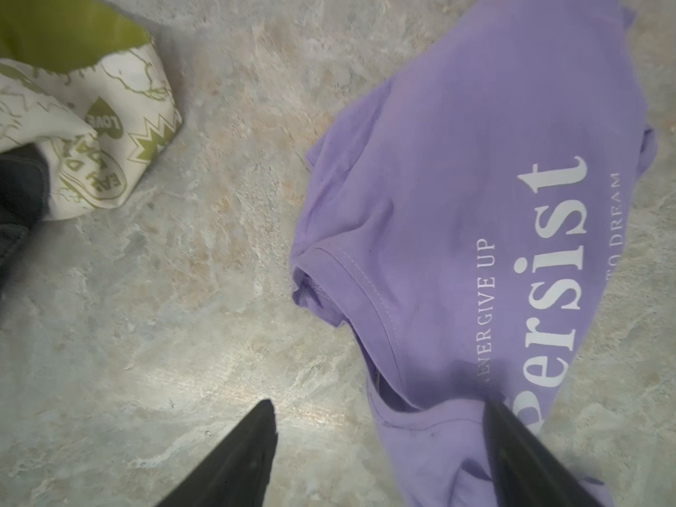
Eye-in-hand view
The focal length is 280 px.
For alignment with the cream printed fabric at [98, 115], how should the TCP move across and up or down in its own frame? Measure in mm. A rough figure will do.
191 mm to the left, 79 mm up

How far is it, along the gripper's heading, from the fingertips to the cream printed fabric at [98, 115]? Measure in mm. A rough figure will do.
156 mm

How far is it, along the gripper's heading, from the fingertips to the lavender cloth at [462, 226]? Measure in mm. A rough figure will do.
104 mm

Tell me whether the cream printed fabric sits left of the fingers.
yes

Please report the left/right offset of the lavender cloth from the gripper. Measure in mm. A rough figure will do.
53 mm to the right

